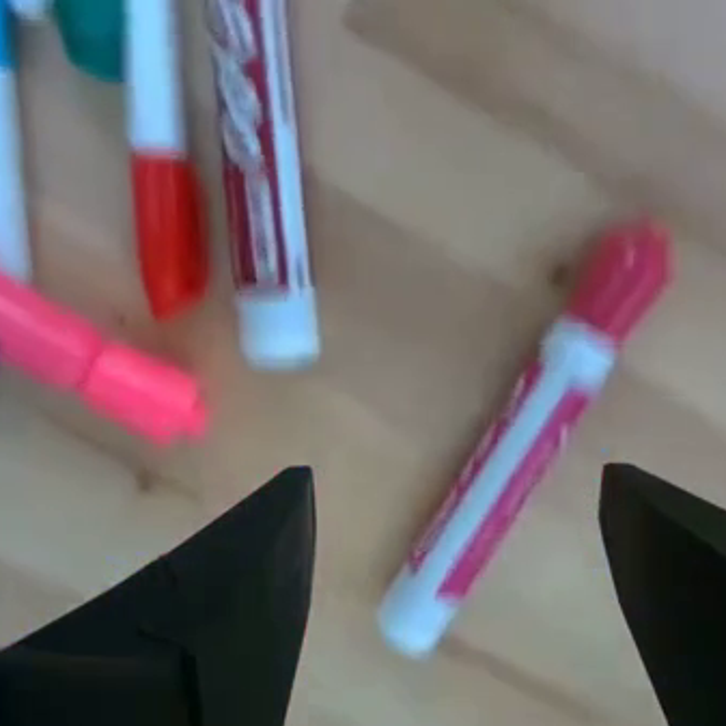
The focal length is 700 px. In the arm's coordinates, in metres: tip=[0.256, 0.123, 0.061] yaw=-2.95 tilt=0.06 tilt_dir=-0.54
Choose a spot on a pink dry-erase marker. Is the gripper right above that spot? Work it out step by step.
Pink dry-erase marker: at (619, 289)
Where the gripper would land: (464, 369)
Error right in the image ≈ 0.034 m
Error up in the image ≈ 0.023 m
Image right, in the arm's axes = (cos(yaw), sin(yaw)) = (cos(-2.95), sin(-2.95)) = (-0.982, -0.190)
Image up, in the arm's axes = (-sin(yaw), cos(yaw)) = (0.190, -0.982)
Move = error right * image right + error up * image up = 0.034 * (-0.982, -0.190) + 0.023 * (0.190, -0.982) = (-0.029, -0.029) m
Goal = tip + move = (0.256, 0.123) + (-0.029, -0.029) = (0.227, 0.094) m
Distance to move = sqrt((-0.029)^2 + (-0.029)^2) = 0.041 m
Lined up (within 0.02 m)? 0.041 >= 0.02, so no
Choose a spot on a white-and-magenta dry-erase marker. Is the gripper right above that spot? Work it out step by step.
White-and-magenta dry-erase marker: at (250, 44)
Where the gripper would land: (464, 369)
Error right in the image ≈ -0.045 m
Error up in the image ≈ 0.073 m
Image right, in the arm's axes = (cos(yaw), sin(yaw)) = (cos(-2.95), sin(-2.95)) = (-0.982, -0.190)
Image up, in the arm's axes = (-sin(yaw), cos(yaw)) = (0.190, -0.982)
Move = error right * image right + error up * image up = -0.045 * (-0.982, -0.190) + 0.073 * (0.190, -0.982) = (0.058, -0.063) m
Goal = tip + move = (0.256, 0.123) + (0.058, -0.063) = (0.314, 0.060) m
Distance to move = sqrt(0.058^2 + (-0.063)^2) = 0.086 m
Lined up (within 0.02 m)? 0.086 >= 0.02, so no
